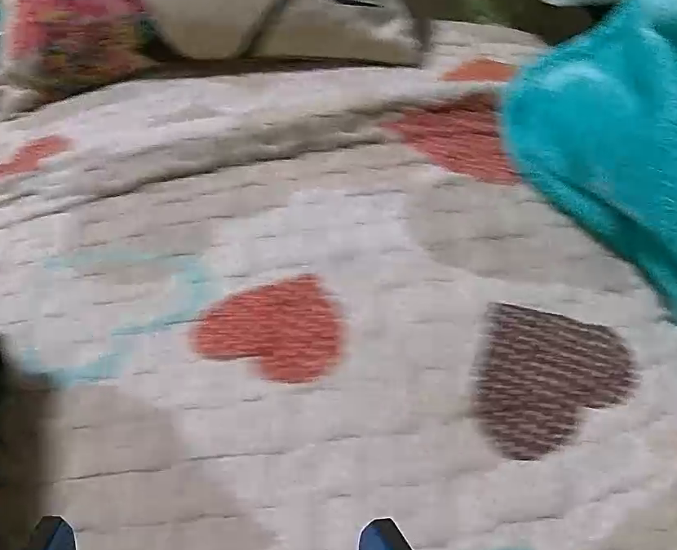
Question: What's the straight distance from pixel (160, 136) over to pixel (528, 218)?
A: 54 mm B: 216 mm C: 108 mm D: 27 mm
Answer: B

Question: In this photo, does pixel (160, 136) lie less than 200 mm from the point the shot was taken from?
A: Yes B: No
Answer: B

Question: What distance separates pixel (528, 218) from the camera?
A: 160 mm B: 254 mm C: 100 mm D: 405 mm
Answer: B

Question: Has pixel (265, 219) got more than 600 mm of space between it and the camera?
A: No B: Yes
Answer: A

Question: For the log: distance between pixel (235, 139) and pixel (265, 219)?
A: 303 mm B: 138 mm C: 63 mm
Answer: C

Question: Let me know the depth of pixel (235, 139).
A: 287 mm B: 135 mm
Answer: A

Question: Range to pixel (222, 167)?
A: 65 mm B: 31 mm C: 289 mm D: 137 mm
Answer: C

